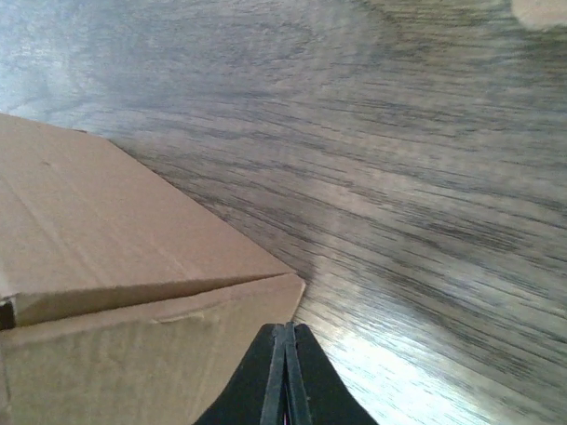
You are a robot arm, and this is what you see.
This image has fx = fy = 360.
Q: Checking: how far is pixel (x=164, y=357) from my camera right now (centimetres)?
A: About 8.5cm.
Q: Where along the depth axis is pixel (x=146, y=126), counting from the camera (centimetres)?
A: About 20.5cm.
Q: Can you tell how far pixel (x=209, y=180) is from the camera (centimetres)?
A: About 17.0cm.
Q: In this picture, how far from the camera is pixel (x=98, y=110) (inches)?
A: About 9.6in.
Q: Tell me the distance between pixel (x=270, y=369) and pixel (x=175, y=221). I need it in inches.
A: About 3.0in.
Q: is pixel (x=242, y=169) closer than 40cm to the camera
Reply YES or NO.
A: YES.
